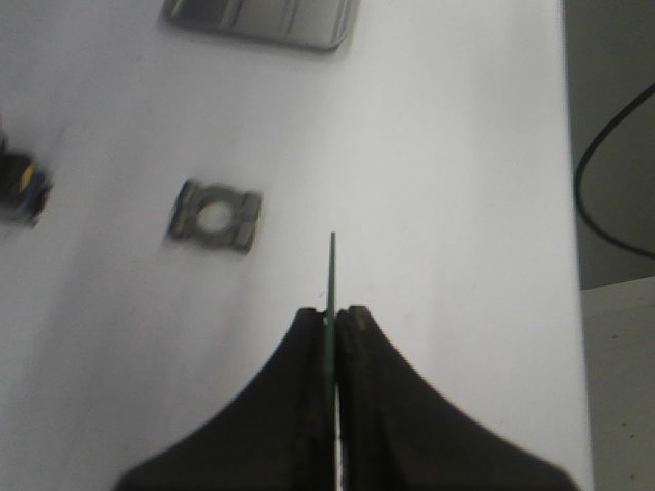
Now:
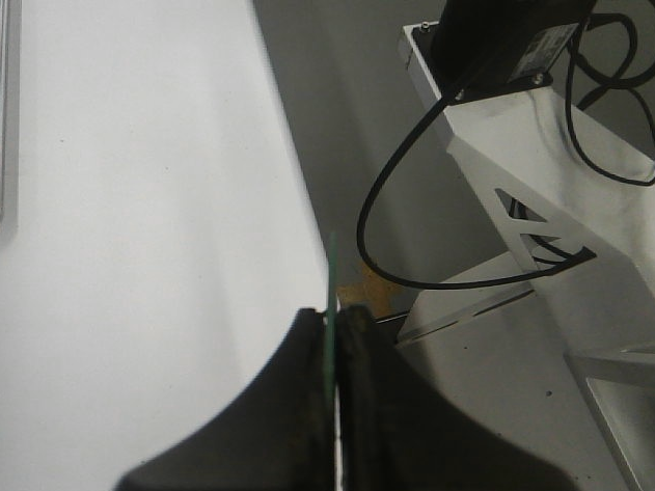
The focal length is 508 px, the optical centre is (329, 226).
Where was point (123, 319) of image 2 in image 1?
[405, 137]
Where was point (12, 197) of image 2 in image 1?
[345, 37]
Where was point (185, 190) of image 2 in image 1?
[466, 67]
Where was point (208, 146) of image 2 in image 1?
[490, 41]
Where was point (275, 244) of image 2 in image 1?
[529, 124]
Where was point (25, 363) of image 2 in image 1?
[337, 143]
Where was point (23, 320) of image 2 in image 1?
[340, 116]
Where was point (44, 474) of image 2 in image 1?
[338, 212]
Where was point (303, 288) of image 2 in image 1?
[545, 161]
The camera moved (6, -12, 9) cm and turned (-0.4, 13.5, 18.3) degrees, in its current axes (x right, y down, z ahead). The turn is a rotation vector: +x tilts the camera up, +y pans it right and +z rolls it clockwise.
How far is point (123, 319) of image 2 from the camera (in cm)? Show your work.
In image 1: (405, 137)
Lens distortion: small
Without the rotation = (405, 137) rotated by (0.4, -13.5, -18.3) degrees = (254, 133)
Disparity in y = 133 − 319 = -186 px
Pixels from centre = 133 − 226 = -93 px
Depth = (focal length × move down − pixels from centre × move ahead) / disparity = (508 × (-12) − (-93) × 9) / (-186) = (-6096 − (-837)) / (-186) = -5259 / (-186) = 28.3 cm
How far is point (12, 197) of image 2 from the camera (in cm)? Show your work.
In image 1: (345, 37)
Lens distortion: small
Without the rotation = (345, 37) rotated by (0.4, -13.5, -18.3) degrees = (162, 51)
Disparity in x = 162 − 12 = 150 px
Pixels from centre = 162 − 329 = -167 px
Depth = (focal length × move right − pixels from centre × move ahead) / disparity = (508 × 6 − (-167) × 9) / 150 = (3048 − (-1503)) / 150 = 4551 / 150 = 30.3 cm
